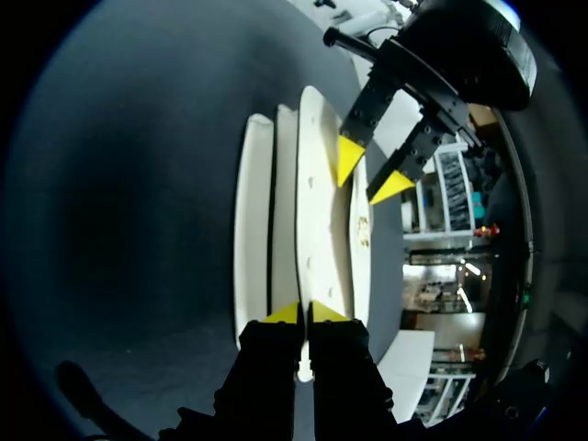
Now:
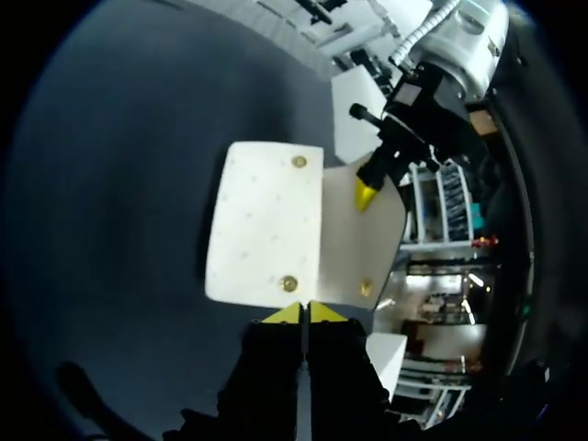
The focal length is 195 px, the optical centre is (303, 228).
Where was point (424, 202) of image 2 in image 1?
[424, 192]
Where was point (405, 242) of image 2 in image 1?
[407, 231]
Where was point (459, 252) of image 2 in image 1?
[459, 241]
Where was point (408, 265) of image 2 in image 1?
[410, 254]
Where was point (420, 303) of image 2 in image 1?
[416, 292]
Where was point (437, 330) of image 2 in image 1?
[435, 319]
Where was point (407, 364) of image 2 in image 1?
hidden
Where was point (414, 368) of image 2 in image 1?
hidden
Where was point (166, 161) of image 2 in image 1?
[170, 101]
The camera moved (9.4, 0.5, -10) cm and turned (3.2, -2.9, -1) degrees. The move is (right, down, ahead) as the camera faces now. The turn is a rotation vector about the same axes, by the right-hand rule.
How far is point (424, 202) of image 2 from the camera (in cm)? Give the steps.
Match in image 1: (424, 192)
Lens distortion: too large to triangulate
Depth ≈ 239.2 cm
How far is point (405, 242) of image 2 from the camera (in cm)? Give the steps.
Match in image 1: (407, 231)
Lens distortion: too large to triangulate
Depth ≈ 218.0 cm
